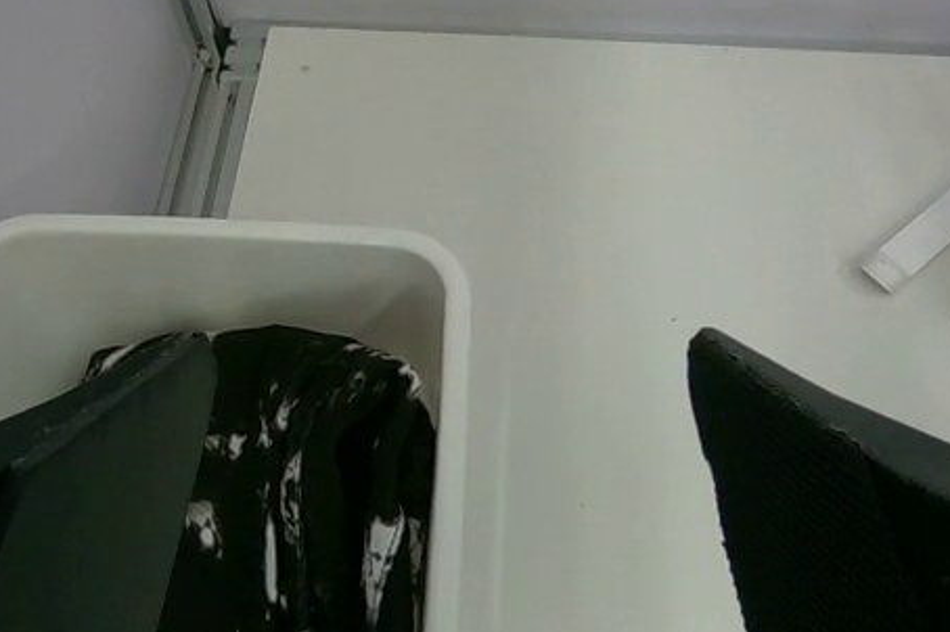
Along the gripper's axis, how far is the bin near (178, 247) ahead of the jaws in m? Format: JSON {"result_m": 0.201}
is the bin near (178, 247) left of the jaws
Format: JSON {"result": true}
